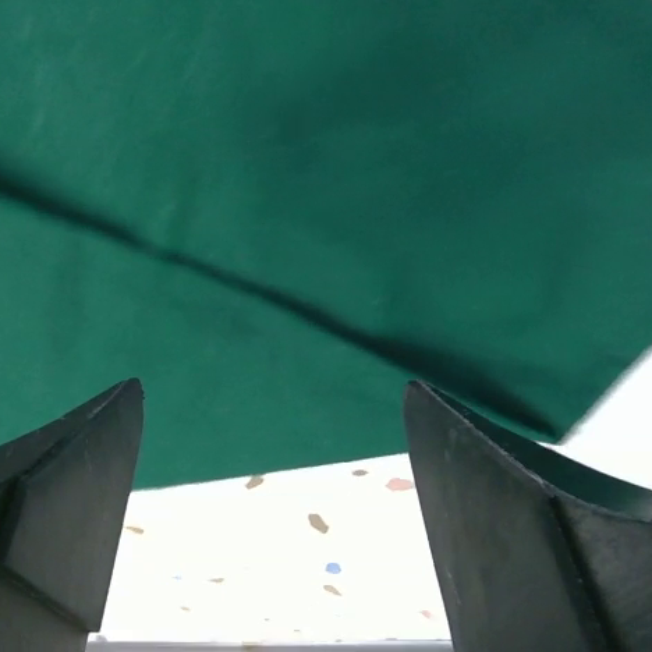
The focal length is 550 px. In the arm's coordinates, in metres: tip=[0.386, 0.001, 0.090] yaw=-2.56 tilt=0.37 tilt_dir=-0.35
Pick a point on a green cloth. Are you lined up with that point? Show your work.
Green cloth: pixel (273, 202)
Spot straight below the gripper: (320, 261)
Offset right in the picture ≈ -0.018 m
Offset up in the picture ≈ 0.023 m
Picture right, in the arm's axes = (cos(yaw), sin(yaw)) = (cos(-2.56), sin(-2.56)) = (-0.836, -0.549)
Picture up, in the arm's axes = (-sin(yaw), cos(yaw)) = (0.549, -0.836)
Move = offset right · picture right + offset up · picture up = -0.018 · (-0.836, -0.549) + 0.023 · (0.549, -0.836) = (0.028, -0.009) m
Goal = tip + move = (0.386, 0.001) + (0.028, -0.009) = (0.414, -0.008) m
Distance to move = √(0.028² + (-0.009)²) = 0.029 m
Lined up (within 0.02 m)? 0.029 ≥ 0.02, so no
